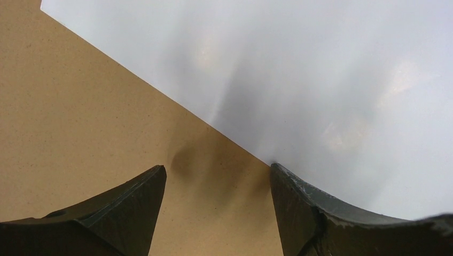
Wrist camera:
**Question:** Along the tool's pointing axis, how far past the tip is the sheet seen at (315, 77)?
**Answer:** Around 1.4 inches to go.

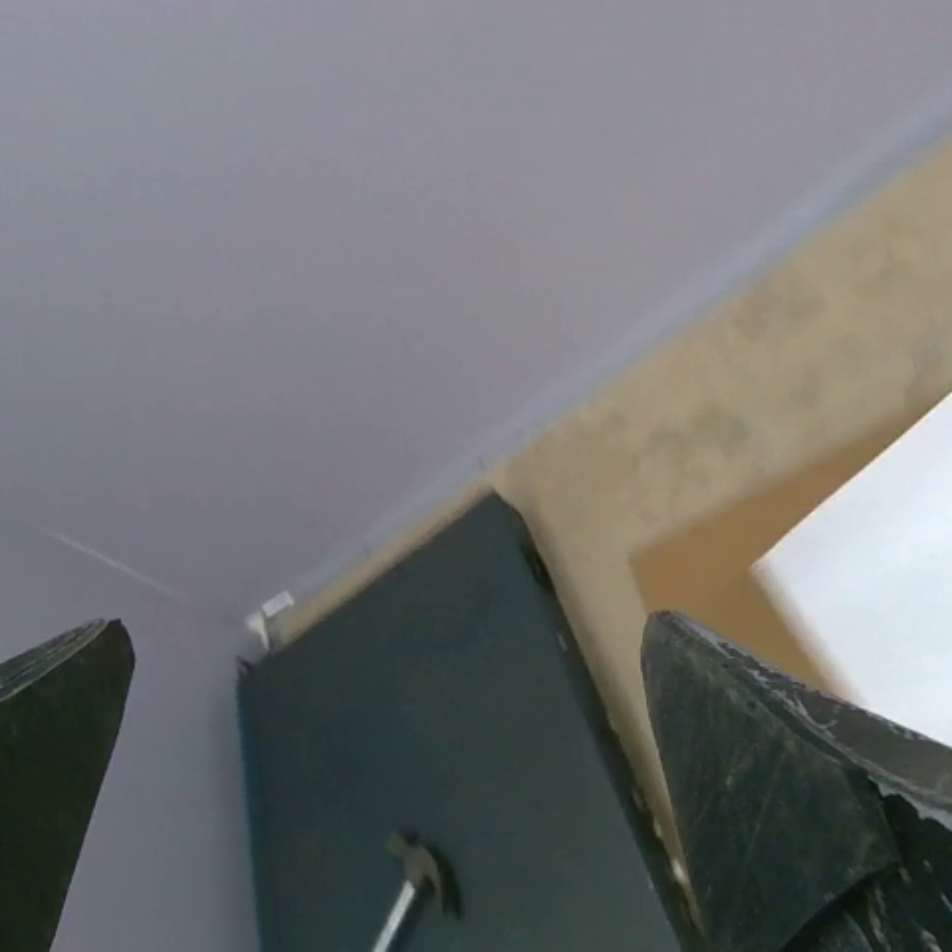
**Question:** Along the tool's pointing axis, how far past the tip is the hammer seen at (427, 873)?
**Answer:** Around 3.6 inches to go.

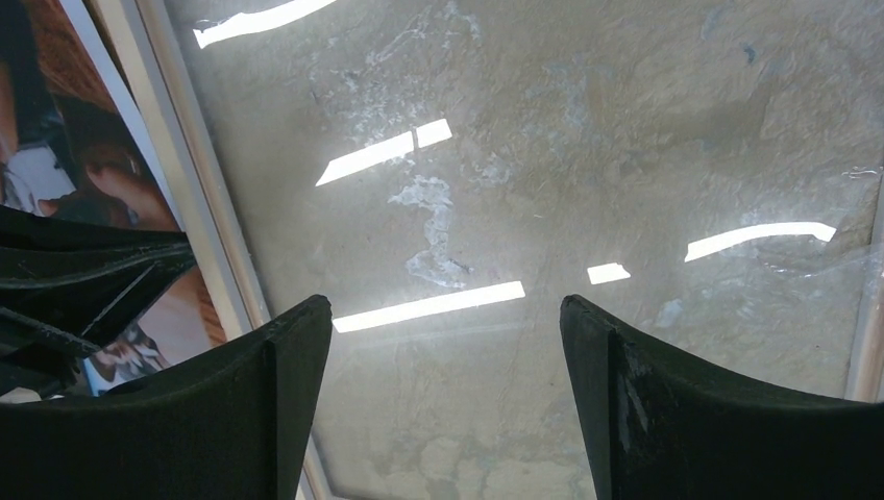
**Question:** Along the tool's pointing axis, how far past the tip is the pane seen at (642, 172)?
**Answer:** Around 2.4 inches to go.

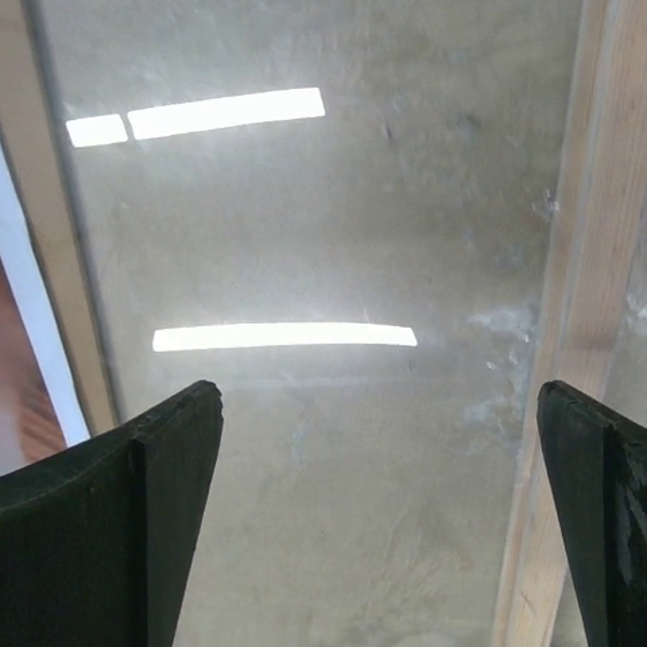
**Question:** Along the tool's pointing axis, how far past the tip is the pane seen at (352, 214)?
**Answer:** Around 2.4 inches to go.

